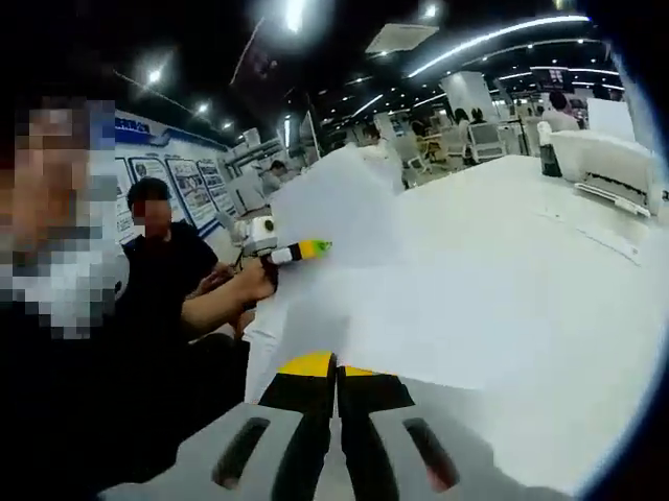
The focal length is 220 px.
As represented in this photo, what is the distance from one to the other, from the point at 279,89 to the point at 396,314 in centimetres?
91.4

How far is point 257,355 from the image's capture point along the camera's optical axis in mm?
277

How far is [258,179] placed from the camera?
163.52 inches

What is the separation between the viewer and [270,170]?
3565 millimetres

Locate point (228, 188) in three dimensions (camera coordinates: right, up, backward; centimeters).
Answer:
(-225.4, 137.8, -411.3)

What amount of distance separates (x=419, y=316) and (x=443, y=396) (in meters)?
0.107

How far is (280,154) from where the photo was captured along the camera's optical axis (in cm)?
442.1

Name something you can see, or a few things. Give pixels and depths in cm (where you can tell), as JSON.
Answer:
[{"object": "white sheet", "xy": [460, 325], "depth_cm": 20.0}, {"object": "white table", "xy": [585, 343]}]

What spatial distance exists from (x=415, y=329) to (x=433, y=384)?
2.95 inches

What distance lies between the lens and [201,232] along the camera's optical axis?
95.54 inches

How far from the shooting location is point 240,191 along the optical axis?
4195mm

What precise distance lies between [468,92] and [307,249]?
600.2 cm

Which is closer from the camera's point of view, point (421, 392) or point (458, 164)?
point (421, 392)

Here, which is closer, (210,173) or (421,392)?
(421,392)

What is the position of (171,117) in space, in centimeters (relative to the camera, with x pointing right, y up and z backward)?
(-243.9, 203.8, -211.2)

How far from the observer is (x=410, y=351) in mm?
201

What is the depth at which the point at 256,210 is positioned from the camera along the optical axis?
4308 millimetres

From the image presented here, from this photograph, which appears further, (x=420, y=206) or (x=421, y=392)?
(x=420, y=206)
